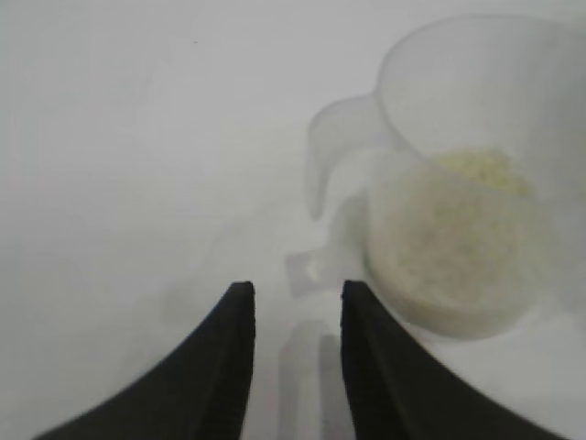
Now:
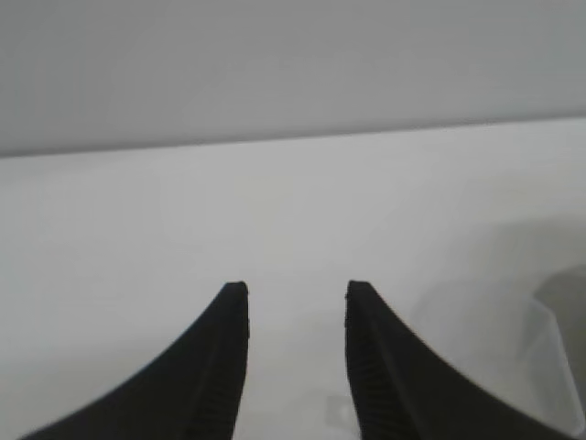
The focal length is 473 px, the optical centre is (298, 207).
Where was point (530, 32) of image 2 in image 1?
out of view
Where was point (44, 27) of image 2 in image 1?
out of view
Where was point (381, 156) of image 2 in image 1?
out of view
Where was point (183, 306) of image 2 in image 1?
[196, 126]
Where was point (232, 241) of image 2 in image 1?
[252, 56]
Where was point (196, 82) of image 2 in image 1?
out of view
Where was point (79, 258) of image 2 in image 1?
[75, 81]
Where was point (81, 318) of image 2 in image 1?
[80, 142]
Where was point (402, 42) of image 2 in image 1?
out of view
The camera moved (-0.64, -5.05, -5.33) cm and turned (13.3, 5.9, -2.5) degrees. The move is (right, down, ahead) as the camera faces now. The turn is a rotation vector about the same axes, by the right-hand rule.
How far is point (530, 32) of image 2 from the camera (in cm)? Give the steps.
Same point in image 1: out of view, so can't triangulate
Depth ~ 45.3 cm
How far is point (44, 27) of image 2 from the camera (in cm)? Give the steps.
Same point in image 1: out of view, so can't triangulate
Depth ~ 34.2 cm
